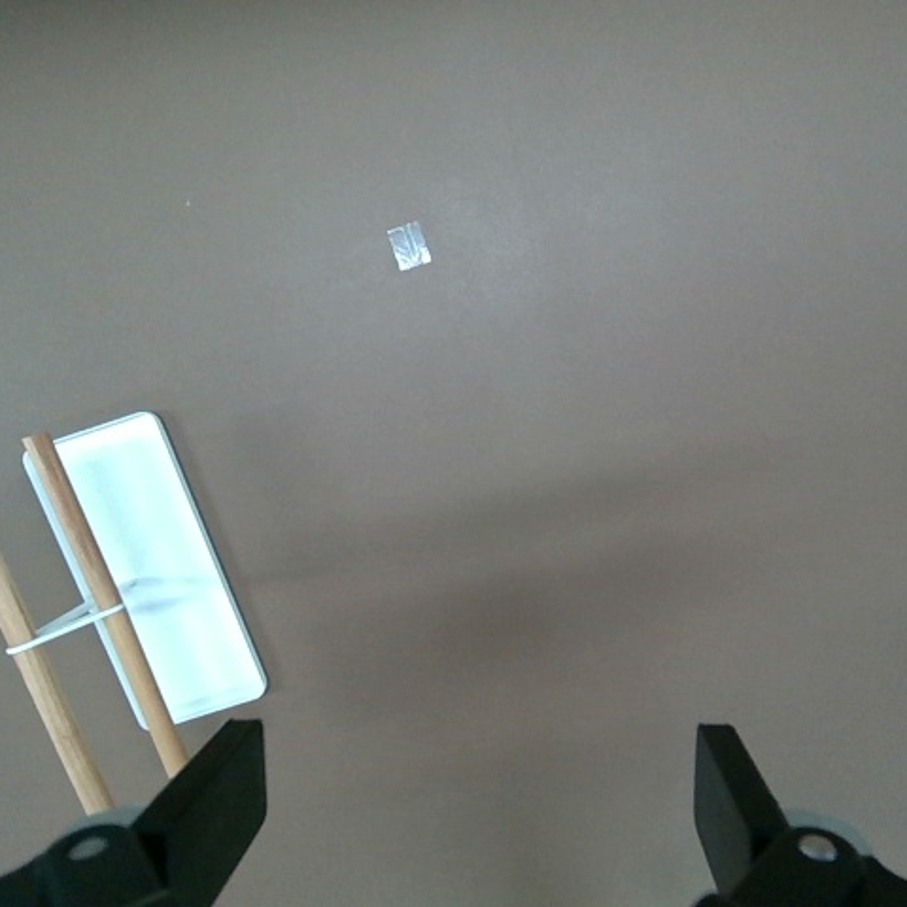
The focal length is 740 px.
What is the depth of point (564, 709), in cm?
59.9
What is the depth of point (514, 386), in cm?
55.4
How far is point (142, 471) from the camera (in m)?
0.550
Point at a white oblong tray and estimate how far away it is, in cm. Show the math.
Location: (121, 467)
Edges: (104, 424), (222, 708)
Apparent size = sqrt((222 - 104)^2 + (708 - 424)^2) = 308 px
Actual size: about 24.0 cm
Distance = focal length * actual size / apparent size = 740 * 24.0 / 308 = 57.7 cm
